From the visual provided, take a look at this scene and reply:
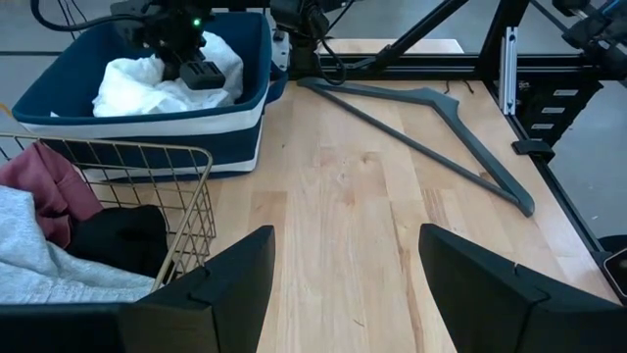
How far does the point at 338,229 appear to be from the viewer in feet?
1.324

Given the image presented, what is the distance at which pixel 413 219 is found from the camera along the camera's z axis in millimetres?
415

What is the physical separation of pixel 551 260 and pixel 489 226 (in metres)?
0.075

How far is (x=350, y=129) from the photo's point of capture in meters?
0.532

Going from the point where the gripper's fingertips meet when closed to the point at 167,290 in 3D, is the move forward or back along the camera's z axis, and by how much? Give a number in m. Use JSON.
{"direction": "back", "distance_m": 0.047}

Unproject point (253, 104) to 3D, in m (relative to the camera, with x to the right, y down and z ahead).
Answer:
(-0.072, -0.086, 0.364)

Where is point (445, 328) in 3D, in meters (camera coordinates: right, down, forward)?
(0.133, 0.153, 0.324)

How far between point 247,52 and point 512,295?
57.7 centimetres

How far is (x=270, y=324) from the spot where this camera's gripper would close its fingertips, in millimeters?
262

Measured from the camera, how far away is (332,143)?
51.0 centimetres

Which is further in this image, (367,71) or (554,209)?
(367,71)

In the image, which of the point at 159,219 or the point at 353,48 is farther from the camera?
the point at 353,48

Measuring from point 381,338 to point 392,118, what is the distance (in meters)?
0.360

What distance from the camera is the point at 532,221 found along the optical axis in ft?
1.347

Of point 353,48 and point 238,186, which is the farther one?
point 353,48

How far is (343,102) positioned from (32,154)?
43.5 centimetres

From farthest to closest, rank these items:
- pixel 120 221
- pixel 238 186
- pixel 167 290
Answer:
pixel 238 186, pixel 120 221, pixel 167 290

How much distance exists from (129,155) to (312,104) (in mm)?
312

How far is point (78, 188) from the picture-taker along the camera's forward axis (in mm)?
342

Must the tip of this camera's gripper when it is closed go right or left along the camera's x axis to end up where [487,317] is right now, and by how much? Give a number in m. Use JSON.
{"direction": "right", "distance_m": 0.028}

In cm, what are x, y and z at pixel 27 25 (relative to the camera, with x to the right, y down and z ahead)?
(-253.8, -136.0, 277.4)

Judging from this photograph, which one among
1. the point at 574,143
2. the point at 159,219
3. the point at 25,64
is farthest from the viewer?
the point at 25,64

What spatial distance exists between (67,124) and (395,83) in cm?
52.6

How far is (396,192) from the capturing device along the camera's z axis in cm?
44.4

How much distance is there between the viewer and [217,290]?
0.063 meters

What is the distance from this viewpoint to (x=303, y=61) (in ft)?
2.023

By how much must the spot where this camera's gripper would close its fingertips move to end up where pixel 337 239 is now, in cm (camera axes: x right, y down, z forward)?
(1.7, 5.6, 28.5)
